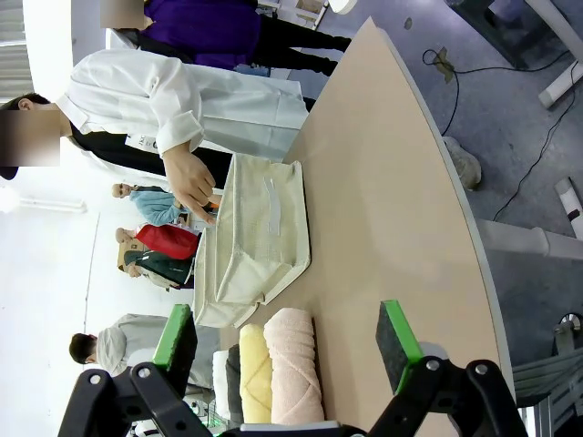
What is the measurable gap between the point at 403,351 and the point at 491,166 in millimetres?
1254

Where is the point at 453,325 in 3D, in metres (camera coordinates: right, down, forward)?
(0.143, 0.090, 0.260)

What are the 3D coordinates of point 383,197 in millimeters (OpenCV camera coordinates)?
(109, -33, 380)

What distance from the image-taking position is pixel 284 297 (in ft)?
2.140

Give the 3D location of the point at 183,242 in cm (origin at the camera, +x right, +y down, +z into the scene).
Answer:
(-112.8, 18.3, 328.5)

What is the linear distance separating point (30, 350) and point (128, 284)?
1.802m

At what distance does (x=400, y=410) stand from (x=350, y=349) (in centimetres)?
35.5

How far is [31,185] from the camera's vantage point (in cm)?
373.6

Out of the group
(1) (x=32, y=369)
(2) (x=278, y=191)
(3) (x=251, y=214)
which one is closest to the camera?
(3) (x=251, y=214)

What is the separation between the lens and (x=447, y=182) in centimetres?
28.7

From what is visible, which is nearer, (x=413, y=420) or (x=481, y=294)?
(x=413, y=420)

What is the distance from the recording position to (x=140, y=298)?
14.097 ft

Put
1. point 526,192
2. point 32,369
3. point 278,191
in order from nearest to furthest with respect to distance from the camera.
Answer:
1. point 278,191
2. point 526,192
3. point 32,369

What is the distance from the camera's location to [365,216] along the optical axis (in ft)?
1.355

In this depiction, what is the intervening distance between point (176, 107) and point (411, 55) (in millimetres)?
1470

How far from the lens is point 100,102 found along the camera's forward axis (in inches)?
25.39

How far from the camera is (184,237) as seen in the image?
3.317m

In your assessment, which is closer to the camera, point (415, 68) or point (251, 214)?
point (251, 214)

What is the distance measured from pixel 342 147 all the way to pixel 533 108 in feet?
3.098

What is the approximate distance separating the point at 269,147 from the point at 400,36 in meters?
1.410

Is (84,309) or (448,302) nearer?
(448,302)

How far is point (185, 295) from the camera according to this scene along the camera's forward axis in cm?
464.0

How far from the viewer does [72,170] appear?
3.744 m
